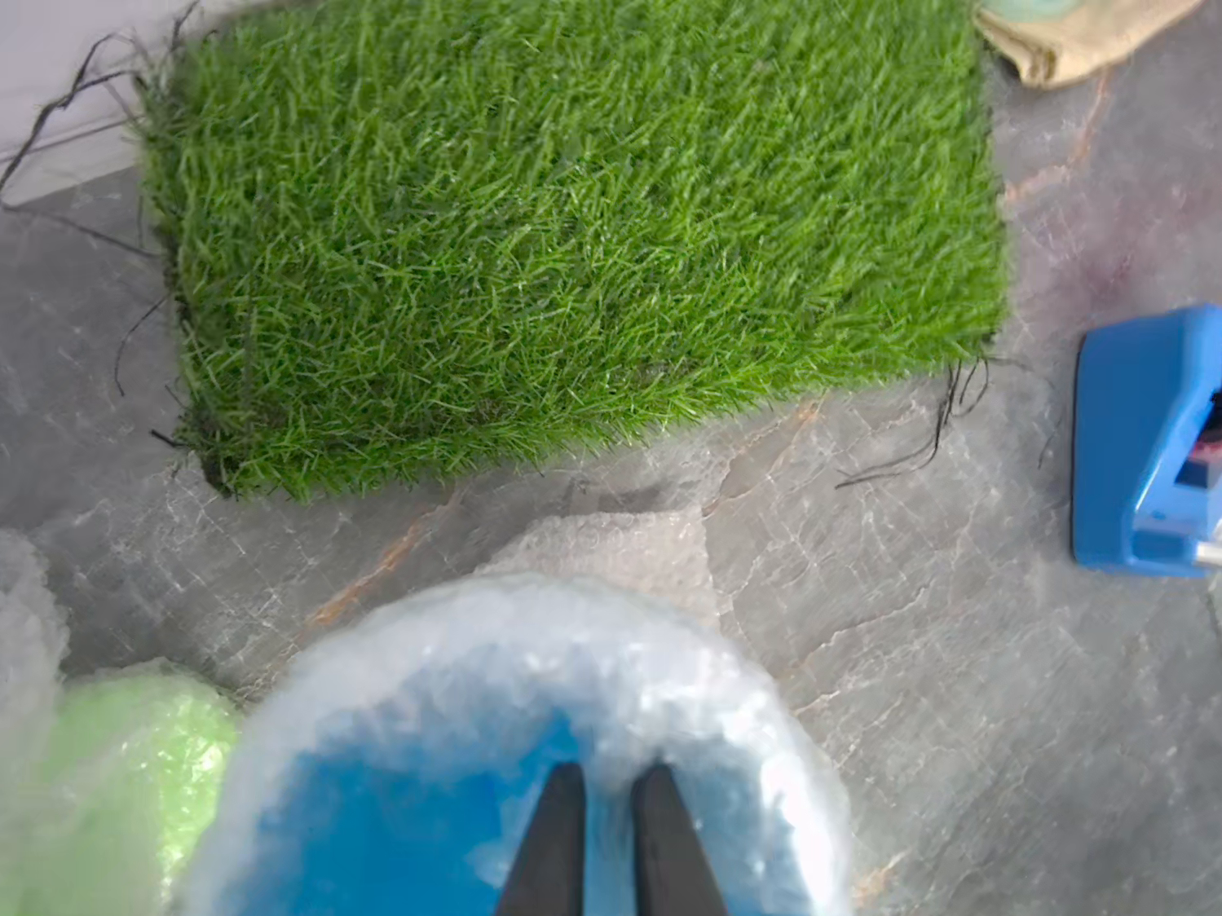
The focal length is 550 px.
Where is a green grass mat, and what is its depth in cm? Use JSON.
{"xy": [570, 236], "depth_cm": 21.2}
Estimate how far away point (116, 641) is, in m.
0.220
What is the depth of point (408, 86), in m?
0.198
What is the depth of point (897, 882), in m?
0.260
